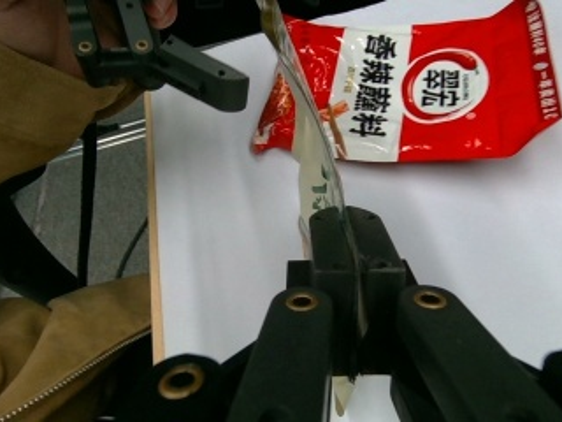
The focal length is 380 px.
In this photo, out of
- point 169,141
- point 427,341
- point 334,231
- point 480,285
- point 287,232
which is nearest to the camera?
point 427,341

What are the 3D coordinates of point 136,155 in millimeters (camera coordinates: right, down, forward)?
(-452, -174, 1234)

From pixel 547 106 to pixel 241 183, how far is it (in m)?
0.214

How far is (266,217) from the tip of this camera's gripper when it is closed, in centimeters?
16.5

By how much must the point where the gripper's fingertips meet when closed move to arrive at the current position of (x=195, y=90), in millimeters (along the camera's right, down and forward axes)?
(-56, -62, 67)

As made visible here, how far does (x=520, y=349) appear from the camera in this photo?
0.656ft

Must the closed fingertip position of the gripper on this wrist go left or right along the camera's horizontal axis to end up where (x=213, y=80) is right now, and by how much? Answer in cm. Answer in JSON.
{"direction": "left", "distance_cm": 4.7}

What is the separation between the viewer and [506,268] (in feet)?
0.727

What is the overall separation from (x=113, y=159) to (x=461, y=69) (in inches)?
45.97

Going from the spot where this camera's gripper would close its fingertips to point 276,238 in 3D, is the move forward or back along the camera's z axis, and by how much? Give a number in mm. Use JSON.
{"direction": "forward", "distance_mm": 153}

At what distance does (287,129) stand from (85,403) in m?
0.237

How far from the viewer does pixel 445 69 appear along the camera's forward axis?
0.293 metres

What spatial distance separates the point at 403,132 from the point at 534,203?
0.099 m

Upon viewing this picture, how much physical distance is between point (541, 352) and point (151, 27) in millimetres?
260

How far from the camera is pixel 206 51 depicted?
0.374m

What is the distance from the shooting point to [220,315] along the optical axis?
0.811 ft

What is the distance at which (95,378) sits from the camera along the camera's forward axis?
269 mm

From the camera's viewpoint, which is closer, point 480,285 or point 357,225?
point 357,225

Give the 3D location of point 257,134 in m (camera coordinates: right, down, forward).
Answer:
(-0.017, -0.058, 0.293)

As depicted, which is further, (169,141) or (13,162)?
(169,141)

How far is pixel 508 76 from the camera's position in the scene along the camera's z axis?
0.862 ft

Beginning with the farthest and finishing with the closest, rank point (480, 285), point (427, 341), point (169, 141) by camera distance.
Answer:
point (169, 141)
point (480, 285)
point (427, 341)

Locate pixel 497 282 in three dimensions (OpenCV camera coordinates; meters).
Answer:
(0.130, 0.043, 0.219)

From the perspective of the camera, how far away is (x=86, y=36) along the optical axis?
0.569 feet

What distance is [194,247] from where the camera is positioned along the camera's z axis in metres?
0.276

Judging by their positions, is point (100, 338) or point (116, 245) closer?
point (100, 338)

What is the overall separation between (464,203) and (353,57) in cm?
15.3
